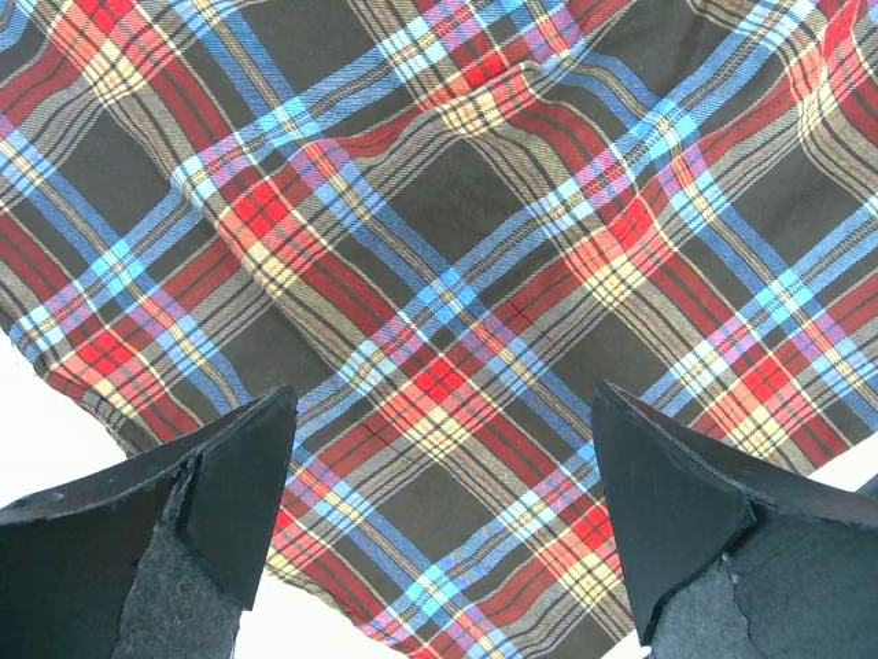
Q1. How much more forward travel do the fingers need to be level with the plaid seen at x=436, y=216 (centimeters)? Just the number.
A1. 11.0

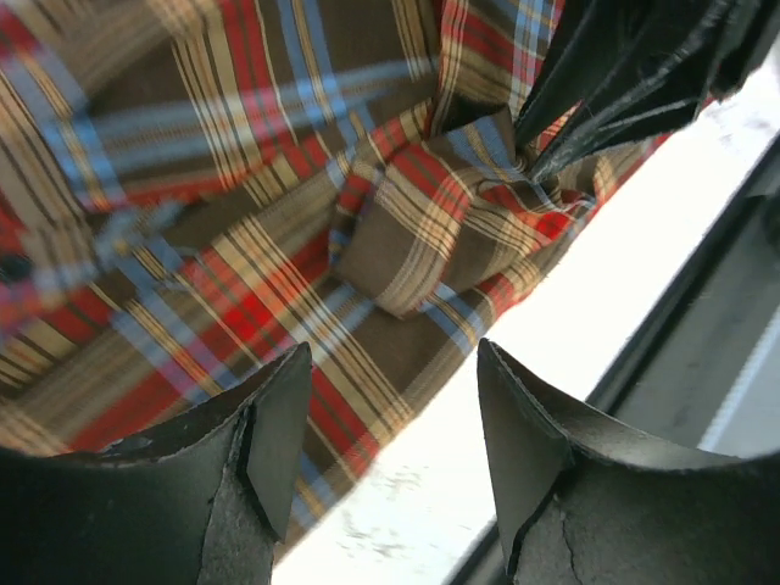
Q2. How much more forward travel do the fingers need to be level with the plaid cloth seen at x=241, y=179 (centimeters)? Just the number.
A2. 9.8

